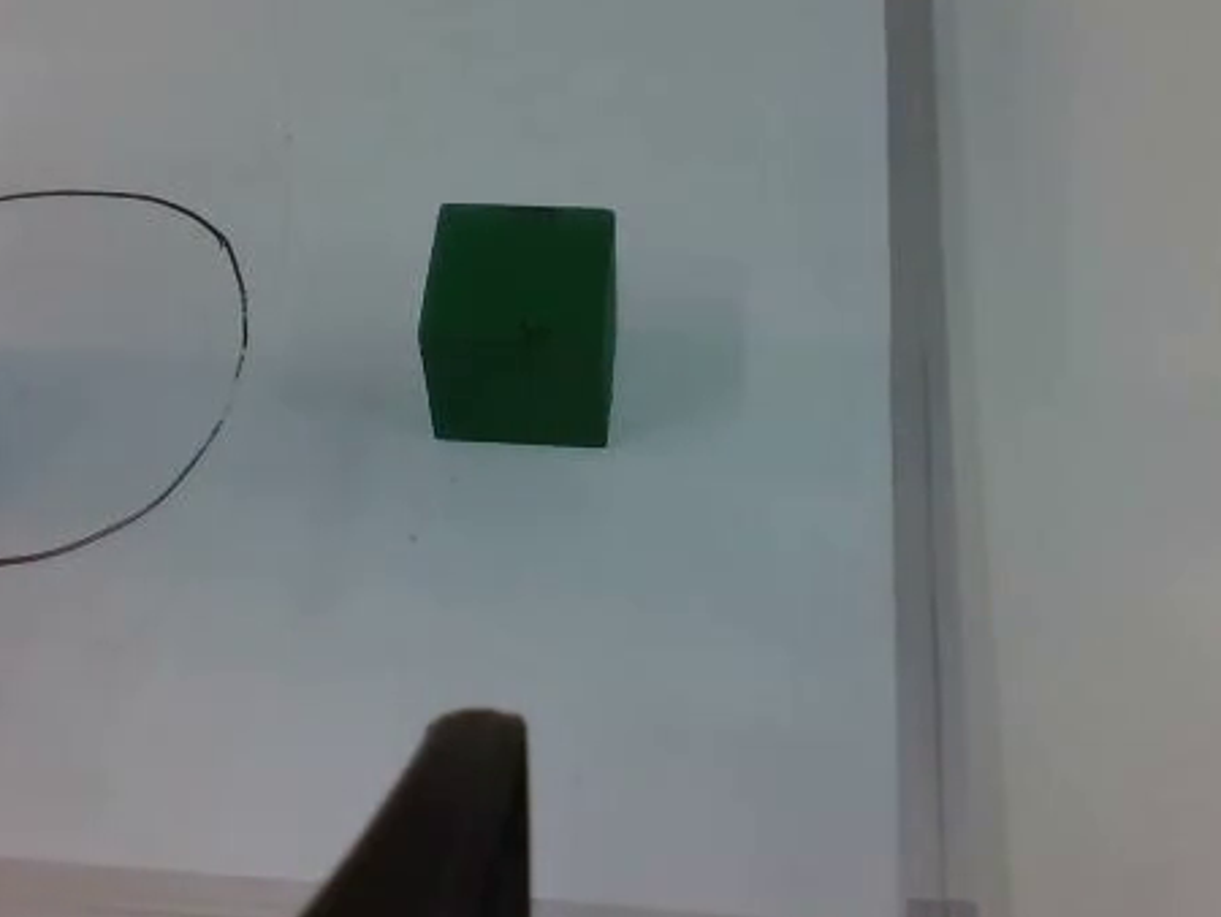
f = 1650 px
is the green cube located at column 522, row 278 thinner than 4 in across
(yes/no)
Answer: yes
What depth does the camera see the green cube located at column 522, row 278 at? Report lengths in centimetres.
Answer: Somewhere near 43.4 cm.
